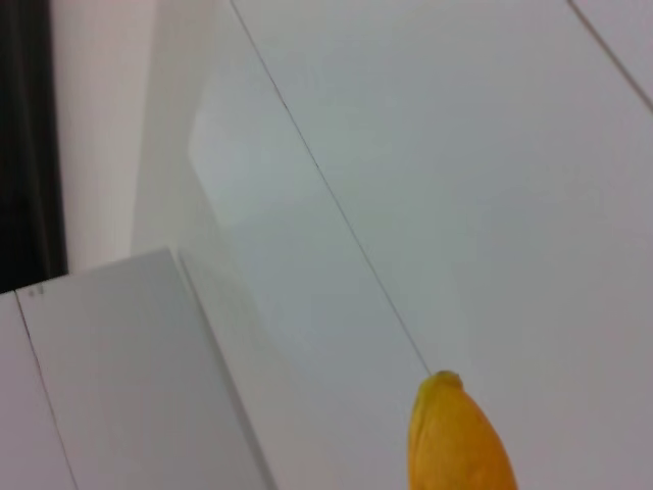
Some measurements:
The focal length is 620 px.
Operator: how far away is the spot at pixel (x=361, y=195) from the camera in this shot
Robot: About 60.6 centimeters from the camera.
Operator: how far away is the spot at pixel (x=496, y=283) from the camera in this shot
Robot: About 47.6 centimeters from the camera.
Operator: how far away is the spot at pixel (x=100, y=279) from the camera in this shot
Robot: About 136.8 centimeters from the camera.
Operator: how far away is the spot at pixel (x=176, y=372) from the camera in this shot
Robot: About 129.6 centimeters from the camera.
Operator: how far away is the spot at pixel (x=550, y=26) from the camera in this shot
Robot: About 38.0 centimeters from the camera.
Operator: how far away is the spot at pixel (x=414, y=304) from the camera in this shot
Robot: About 58.0 centimeters from the camera.
